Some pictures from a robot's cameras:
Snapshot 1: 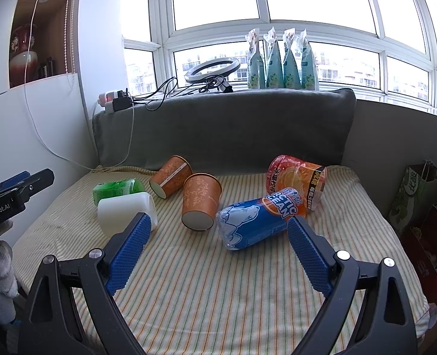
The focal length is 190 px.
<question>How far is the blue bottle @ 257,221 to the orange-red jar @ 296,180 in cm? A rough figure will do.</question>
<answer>11cm</answer>
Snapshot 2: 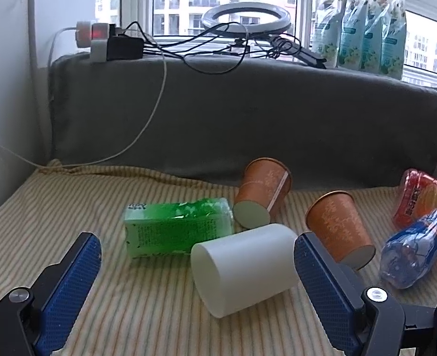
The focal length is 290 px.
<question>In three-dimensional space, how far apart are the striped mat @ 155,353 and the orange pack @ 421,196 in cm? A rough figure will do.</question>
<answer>39cm</answer>
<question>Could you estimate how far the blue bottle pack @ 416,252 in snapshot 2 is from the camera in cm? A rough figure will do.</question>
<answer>25cm</answer>
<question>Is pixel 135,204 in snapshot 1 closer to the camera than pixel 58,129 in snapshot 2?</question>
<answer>Yes</answer>
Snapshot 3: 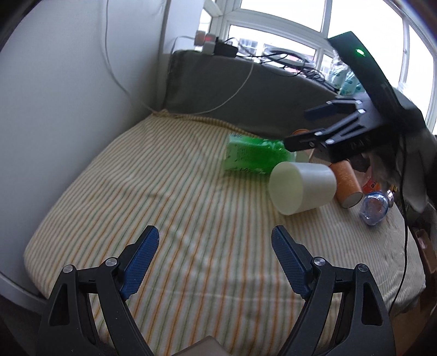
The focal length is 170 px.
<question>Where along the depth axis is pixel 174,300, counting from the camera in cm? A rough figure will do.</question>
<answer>12cm</answer>
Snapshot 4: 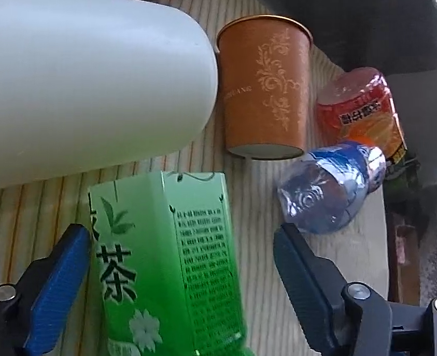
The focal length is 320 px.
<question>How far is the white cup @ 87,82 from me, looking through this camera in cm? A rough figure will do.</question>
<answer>8cm</answer>
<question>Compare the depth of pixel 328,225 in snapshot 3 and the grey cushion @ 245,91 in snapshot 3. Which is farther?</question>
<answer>The grey cushion @ 245,91 in snapshot 3</answer>
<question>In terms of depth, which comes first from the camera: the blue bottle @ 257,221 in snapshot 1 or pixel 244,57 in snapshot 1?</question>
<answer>The blue bottle @ 257,221 in snapshot 1</answer>
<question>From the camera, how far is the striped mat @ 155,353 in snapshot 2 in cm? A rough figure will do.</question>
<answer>21cm</answer>
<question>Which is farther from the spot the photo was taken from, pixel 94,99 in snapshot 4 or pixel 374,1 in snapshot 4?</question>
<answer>Pixel 374,1 in snapshot 4</answer>
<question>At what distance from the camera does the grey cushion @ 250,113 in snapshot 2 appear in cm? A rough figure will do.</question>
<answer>47cm</answer>
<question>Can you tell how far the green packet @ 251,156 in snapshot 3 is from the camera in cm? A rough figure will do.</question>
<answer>26cm</answer>
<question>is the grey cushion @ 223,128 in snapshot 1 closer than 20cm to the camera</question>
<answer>No</answer>
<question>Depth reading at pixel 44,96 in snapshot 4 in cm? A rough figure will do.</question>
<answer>7cm</answer>
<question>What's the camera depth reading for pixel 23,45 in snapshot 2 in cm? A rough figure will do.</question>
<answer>41cm</answer>
